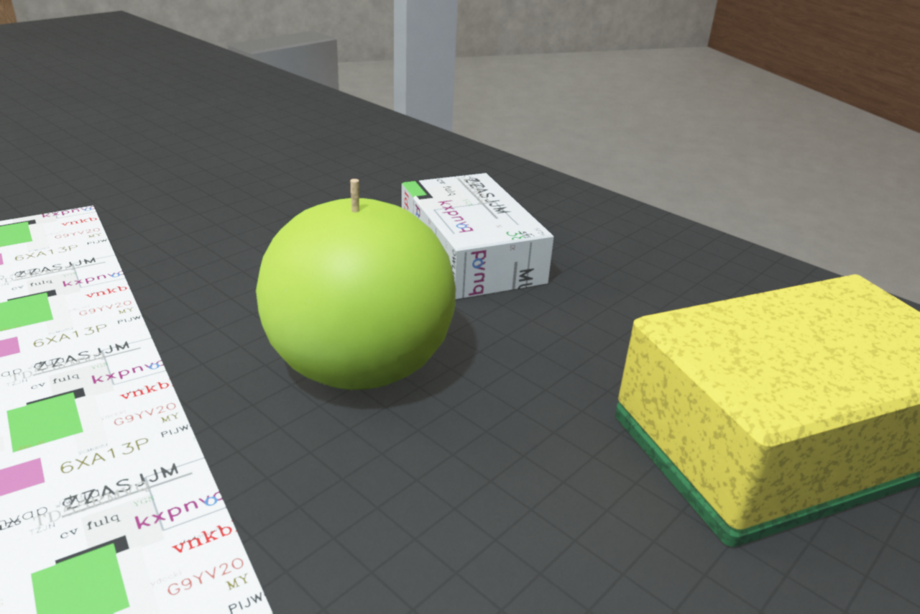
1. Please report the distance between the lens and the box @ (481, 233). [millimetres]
306
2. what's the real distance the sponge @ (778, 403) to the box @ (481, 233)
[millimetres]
144
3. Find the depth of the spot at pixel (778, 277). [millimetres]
336
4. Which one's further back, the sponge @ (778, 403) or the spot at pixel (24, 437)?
spot at pixel (24, 437)
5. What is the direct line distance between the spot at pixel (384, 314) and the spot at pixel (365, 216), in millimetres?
33
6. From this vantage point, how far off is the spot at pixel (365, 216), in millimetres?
232
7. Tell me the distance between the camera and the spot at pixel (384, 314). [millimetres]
221
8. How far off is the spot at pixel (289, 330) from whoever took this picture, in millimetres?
226
